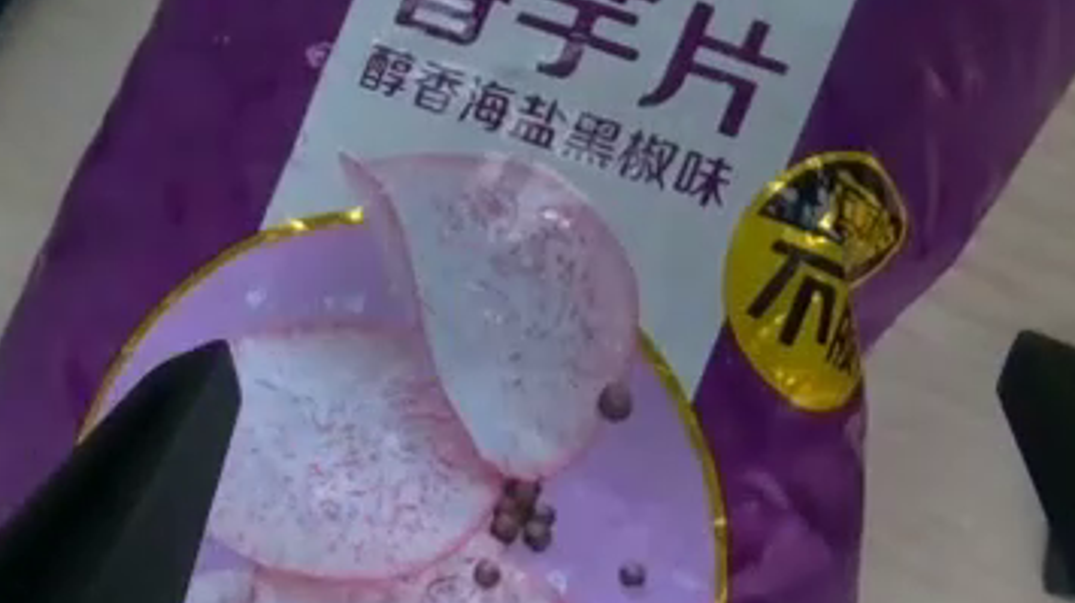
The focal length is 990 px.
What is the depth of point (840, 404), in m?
0.14
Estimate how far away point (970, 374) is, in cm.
22.3
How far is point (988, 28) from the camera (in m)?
0.15
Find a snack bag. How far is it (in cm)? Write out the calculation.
Position in the image: (567, 134)
Edges: (112, 109), (861, 389)
Span in pixels = sqrt((861 - 112)^2 + (389 - 109)^2) = 800 px
Physical span: about 12.1 cm
Depth = focal length * physical span / span in pixels = 990 * 12.1 / 800 = 15.0 cm
